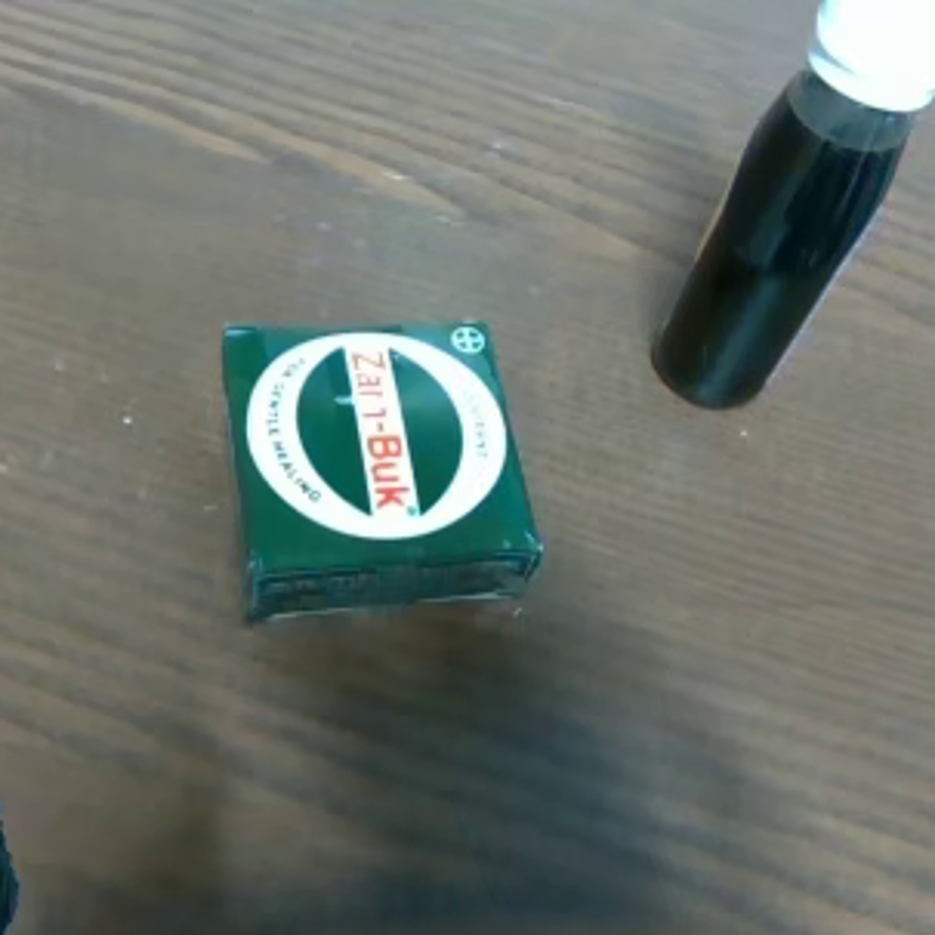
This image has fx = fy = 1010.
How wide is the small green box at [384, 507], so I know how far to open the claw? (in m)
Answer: Maybe 0.059 metres.
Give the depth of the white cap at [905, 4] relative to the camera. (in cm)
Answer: Looks like 19.4 centimetres.
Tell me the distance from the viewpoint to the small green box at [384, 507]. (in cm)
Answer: I'd say 20.6 centimetres.
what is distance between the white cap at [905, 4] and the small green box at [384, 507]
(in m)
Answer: It's about 0.142 metres.
